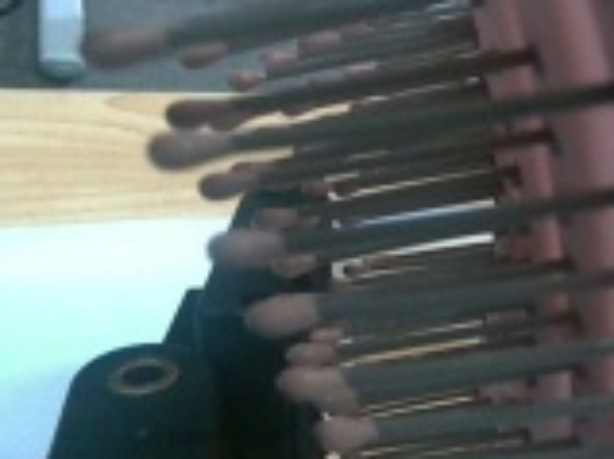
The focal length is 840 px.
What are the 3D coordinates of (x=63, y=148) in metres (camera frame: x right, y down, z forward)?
(-0.091, -0.031, 0.323)

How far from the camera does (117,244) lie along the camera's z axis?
0.885 feet

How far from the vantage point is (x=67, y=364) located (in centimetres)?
23.4

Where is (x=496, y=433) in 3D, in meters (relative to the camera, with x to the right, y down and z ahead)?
(0.016, 0.017, 0.070)

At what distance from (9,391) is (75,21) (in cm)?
122.4

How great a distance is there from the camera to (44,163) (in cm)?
31.6

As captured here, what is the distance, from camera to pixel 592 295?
0.057 metres

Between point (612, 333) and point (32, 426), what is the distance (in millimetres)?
190

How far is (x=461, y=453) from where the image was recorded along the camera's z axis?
0.071 m

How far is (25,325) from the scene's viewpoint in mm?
240

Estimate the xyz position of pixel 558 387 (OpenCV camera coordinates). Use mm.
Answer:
(20, 12, 64)

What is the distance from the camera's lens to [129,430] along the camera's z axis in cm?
7.0

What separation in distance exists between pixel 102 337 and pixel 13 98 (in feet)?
0.461

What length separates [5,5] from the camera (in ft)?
4.613

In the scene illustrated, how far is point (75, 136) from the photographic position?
33.0cm
